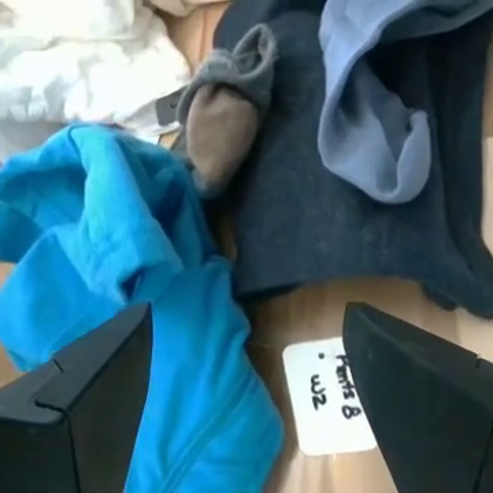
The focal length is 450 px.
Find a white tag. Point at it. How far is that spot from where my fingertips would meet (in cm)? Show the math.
Where the fingertips would meet: at (246, 329), depth ≈ 11.0 cm
White tag: at (333, 430), depth ≈ 21.1 cm
Forward = object depth − fingertip depth = 21.1 − 11.0 = 10.1 cm
Right of the fingertips ≈ 5.1 cm
Down from the fingertips ≈ 6.6 cm
Straight-line distance = √(forward² + right² + down²) = √(10.1² + 5.1² + 6.6²) = 13.1 cm
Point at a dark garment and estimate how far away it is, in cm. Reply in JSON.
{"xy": [318, 233], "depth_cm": 17.7}
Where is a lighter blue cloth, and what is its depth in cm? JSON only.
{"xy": [102, 234], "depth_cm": 17.0}
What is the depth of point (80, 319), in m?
0.234
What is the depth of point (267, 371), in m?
0.230
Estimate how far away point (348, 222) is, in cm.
16.8
